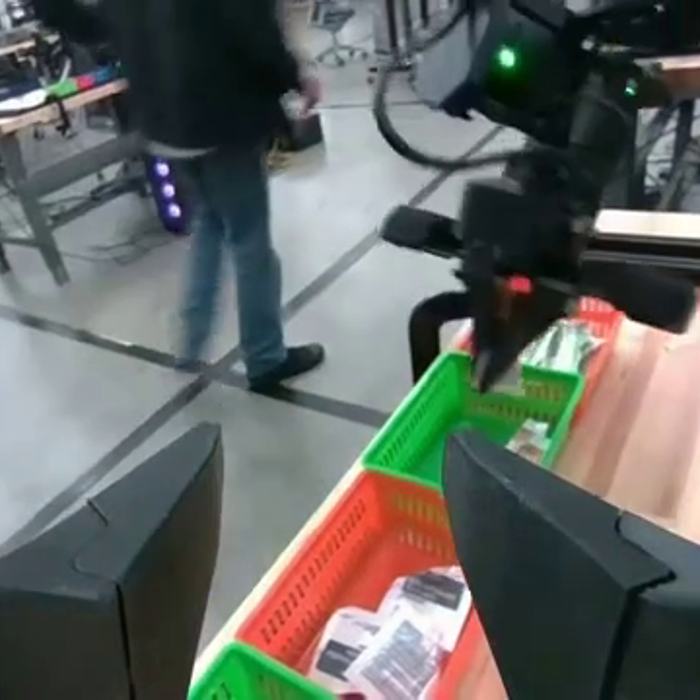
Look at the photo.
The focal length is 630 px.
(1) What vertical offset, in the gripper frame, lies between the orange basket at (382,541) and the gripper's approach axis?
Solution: Down by 21.7 cm
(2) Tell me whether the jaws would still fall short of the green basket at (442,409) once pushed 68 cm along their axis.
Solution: No
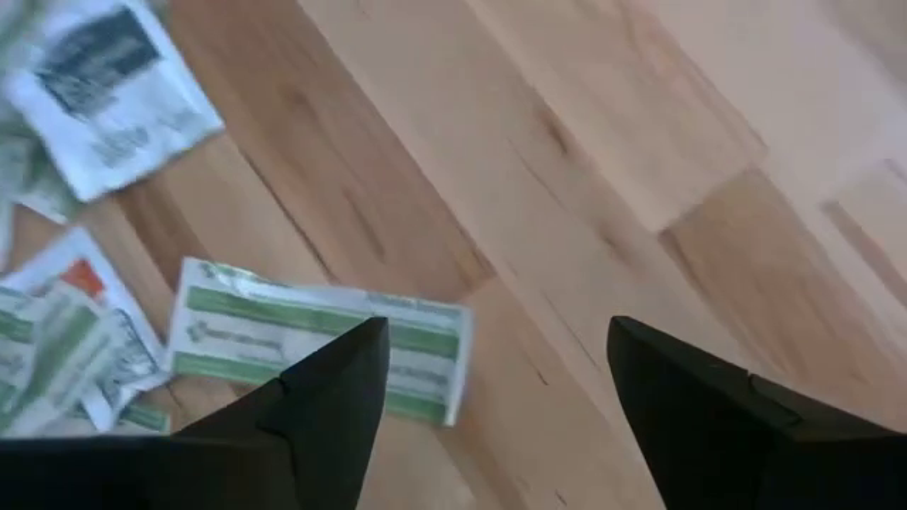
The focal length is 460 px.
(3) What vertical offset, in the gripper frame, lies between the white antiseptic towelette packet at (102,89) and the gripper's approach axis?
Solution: Up by 5.4 cm
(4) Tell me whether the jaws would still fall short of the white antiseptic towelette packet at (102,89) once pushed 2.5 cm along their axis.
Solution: Yes
